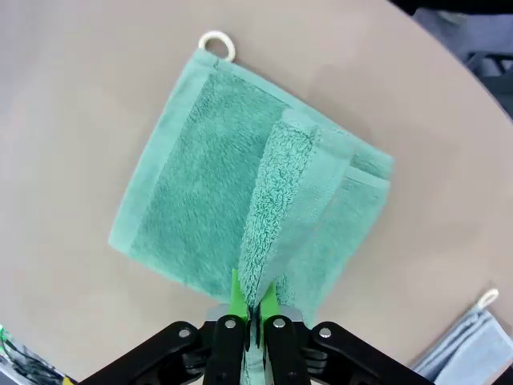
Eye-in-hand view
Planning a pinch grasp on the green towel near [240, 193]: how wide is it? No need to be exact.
roughly 19 cm
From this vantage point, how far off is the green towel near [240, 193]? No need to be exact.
roughly 21 cm
